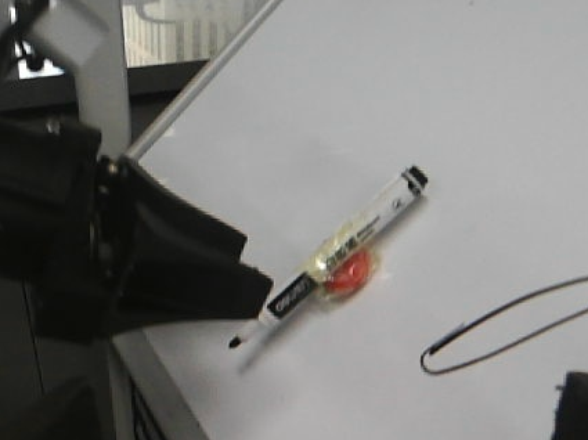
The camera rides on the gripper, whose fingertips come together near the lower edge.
To point straight at the whiteboard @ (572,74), the robot's hand shifts in its camera picture up.
The lateral shift required before the jaws line up with the whiteboard is 12.8 cm right.
From the fingertips, the distance to the marker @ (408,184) comes to 24.7 cm.
The fingertips would draw even with the whiteboard after a forward move of 26.7 cm.
